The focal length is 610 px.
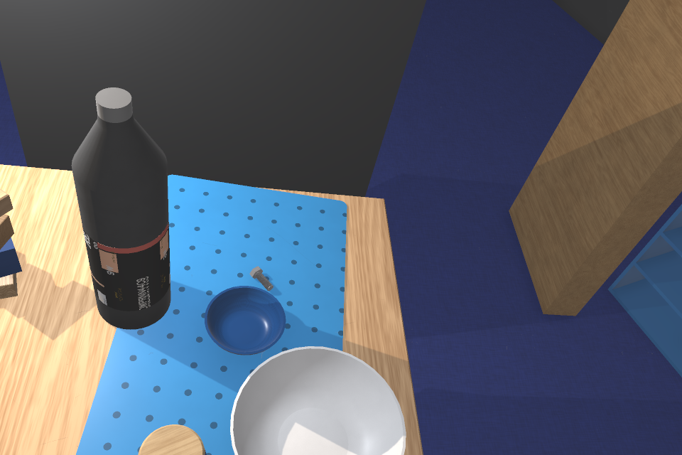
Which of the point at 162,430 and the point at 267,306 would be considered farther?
the point at 267,306

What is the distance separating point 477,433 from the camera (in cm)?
151.5

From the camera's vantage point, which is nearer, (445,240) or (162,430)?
(162,430)

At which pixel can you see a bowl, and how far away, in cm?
[244, 320], 77.1 cm

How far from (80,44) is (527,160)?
1.773m

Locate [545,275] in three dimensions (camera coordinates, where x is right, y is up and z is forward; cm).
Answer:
(60.6, -14.2, 181.1)

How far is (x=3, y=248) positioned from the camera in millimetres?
700

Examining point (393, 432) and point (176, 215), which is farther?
point (176, 215)

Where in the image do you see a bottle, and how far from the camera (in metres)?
(124,214), 0.587 metres

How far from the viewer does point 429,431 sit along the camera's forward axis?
1.495 m

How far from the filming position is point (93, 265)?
663 mm

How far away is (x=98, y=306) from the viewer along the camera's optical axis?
0.730 meters

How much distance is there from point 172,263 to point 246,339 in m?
0.152

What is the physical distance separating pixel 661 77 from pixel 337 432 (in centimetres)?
115.1

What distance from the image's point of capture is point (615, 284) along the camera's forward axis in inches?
74.66

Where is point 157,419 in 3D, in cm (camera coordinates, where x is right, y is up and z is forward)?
(-20.2, -21.1, 67.1)

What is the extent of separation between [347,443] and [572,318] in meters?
1.320

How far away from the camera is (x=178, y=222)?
33.85 inches

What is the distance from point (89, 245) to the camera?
638 mm
